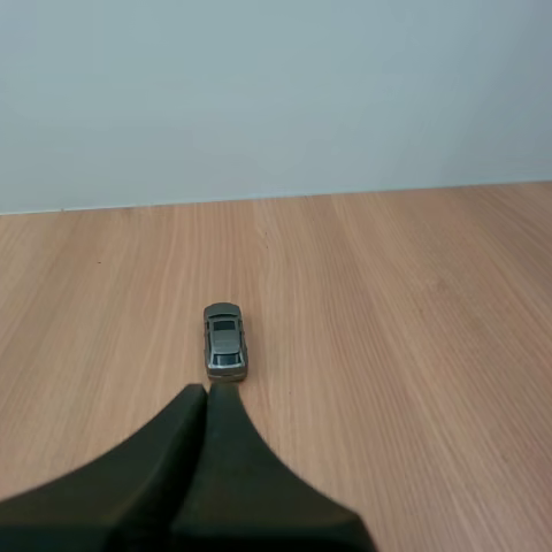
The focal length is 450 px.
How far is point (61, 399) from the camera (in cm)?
27.2
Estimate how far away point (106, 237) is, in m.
0.423
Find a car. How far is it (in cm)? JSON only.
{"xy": [225, 347], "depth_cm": 27.2}
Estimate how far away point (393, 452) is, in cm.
23.6
